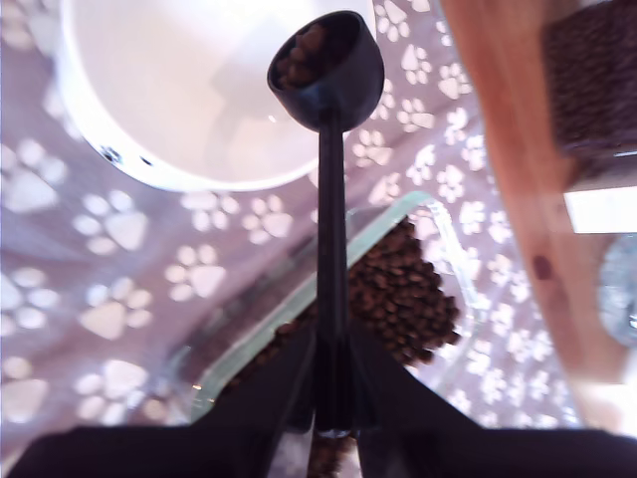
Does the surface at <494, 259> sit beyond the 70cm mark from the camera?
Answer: No.
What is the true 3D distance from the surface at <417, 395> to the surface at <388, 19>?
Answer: About 31.7cm, straight-line.
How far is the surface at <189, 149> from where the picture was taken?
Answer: Roughly 19.7cm.
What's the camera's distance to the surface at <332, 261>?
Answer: Approximately 12.8cm.
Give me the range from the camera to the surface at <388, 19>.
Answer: Roughly 33.7cm.
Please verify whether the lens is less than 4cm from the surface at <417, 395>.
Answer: No.
